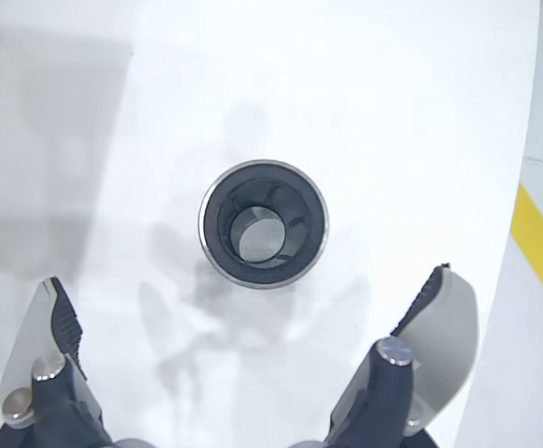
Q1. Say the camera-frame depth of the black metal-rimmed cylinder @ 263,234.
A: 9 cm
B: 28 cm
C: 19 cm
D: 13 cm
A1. C: 19 cm

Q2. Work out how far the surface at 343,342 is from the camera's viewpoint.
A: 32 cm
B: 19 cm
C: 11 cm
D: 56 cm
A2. B: 19 cm

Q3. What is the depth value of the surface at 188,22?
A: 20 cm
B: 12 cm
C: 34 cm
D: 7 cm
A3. A: 20 cm

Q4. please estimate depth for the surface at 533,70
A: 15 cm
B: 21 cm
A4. B: 21 cm

